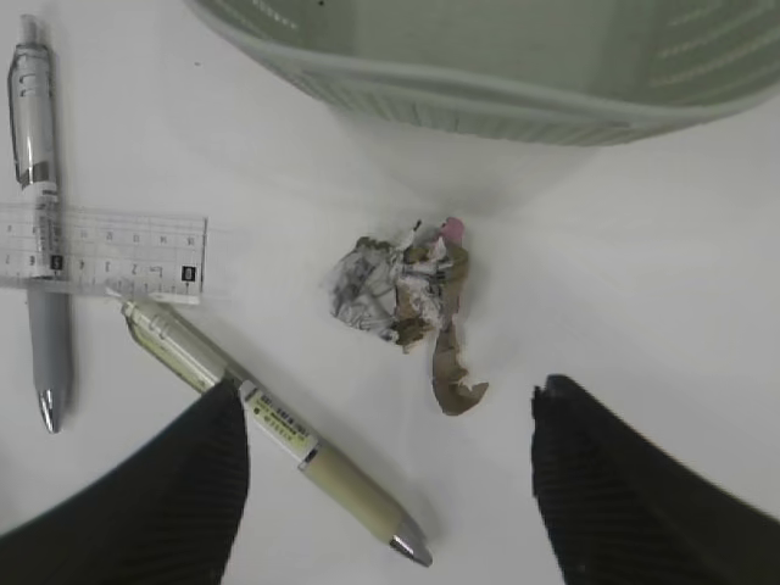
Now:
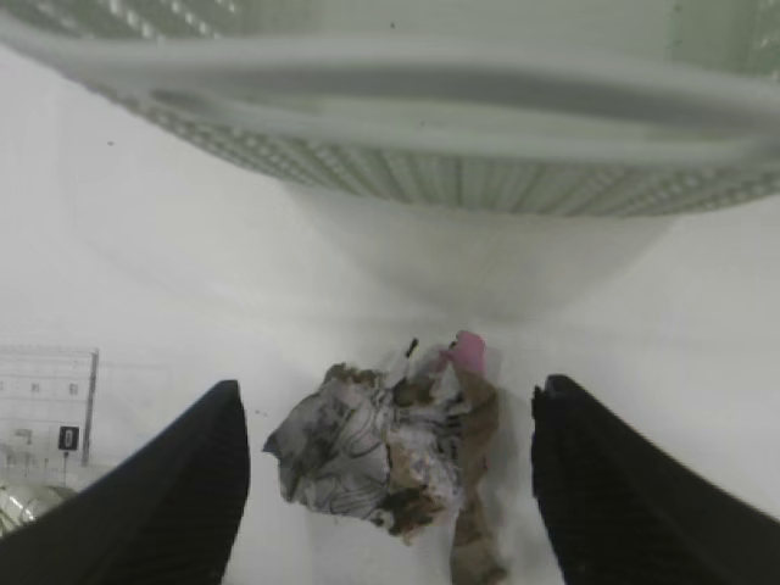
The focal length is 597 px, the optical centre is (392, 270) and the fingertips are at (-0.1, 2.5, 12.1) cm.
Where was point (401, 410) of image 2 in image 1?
[407, 266]
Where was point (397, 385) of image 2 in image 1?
[406, 249]
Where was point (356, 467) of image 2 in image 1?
[376, 302]
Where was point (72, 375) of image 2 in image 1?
[189, 232]
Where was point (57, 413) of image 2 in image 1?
[180, 257]
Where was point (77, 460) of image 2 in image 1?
[195, 288]
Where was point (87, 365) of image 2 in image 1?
[200, 225]
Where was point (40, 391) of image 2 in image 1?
[167, 242]
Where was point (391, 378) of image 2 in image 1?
[402, 245]
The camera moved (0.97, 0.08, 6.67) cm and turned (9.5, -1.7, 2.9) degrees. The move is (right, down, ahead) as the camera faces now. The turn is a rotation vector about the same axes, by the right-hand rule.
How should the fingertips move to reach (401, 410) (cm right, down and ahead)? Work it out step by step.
Match in image 1: (407, 266)
Lens distortion: small
Without the rotation = (407, 266) rotated by (-9.5, 1.7, -2.9) degrees = (427, 365)
Disparity in y = 365 − 410 = -45 px
Pixels from centre = 365 − 270 = 95 px
Depth = (focal length × move down − pixels from centre × move ahead) ÷ disparity = (597 × 0.08 − 95 × 6.67) ÷ (-45) = (47.76 − 633.65) ÷ (-45) = -585.89 ÷ (-45) = 13.0 cm
Right of the camera = (x − centre x) × depth ÷ focal length = (401 − 392) × 13.0 ÷ 597 = 0.2 cm
Down from the camera = (y − centre y) × depth ÷ focal length = (410 − 270) × 13.0 ÷ 597 = 3.0 cm
From the fingertips = (right, down, depth) − fingertips = (0.2, 3.0, 13.0) − (-0.1, 2.5, 12.1) = (0.3, 0.5, 0.9) cm
Between the fingers? maybe
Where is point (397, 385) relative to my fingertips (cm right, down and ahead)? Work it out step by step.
Match in image 1: (406, 249)
Lens distortion: small
Without the rotation = (406, 249) rotated by (-9.5, 1.7, -2.9) degrees = (425, 347)
Disparity in y = 347 − 385 = -38 px
Pixels from centre = 347 − 270 = 77 px
Depth = (focal length × move down − pixels from centre × move ahead) ÷ disparity = (597 × 0.08 − 77 × 6.67) ÷ (-38) = (47.76 − 513.59) ÷ (-38) = -465.83 ÷ (-38) = 12.3 cm
Right of the camera = (x − centre x) × depth ÷ focal length = (397 − 392) × 12.3 ÷ 597 = 0.1 cm
Down from the camera = (y − centre y) × depth ÷ focal length = (385 − 270) × 12.3 ÷ 597 = 2.4 cm
From the fingertips = (right, down, depth) − fingertips = (0.1, 2.4, 12.3) − (-0.1, 2.5, 12.1) = (0.2, -0.1, 0.2) cm
Between the fingers? yes
